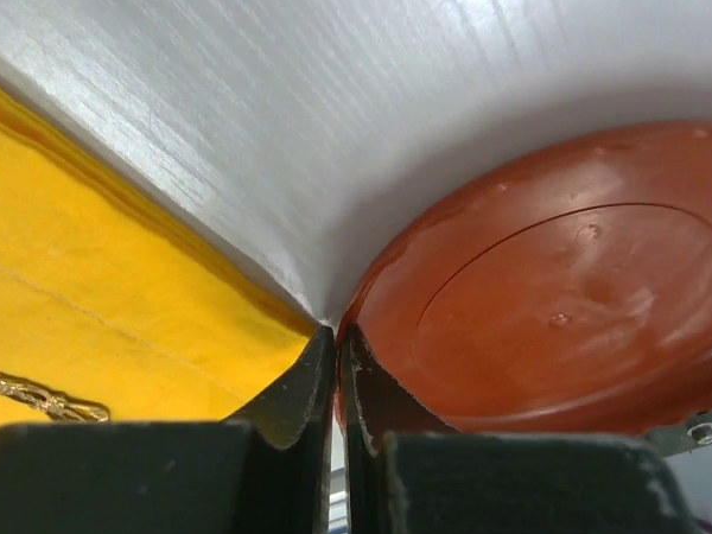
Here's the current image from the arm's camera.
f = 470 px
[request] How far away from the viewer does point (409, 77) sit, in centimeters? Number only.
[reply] 9.5
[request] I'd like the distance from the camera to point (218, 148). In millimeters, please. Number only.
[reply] 101
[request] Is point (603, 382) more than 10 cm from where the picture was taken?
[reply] Yes.
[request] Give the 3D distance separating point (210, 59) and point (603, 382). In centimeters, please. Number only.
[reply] 18.5
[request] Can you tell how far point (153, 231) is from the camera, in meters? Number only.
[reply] 0.113
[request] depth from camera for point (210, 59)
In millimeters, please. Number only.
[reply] 87
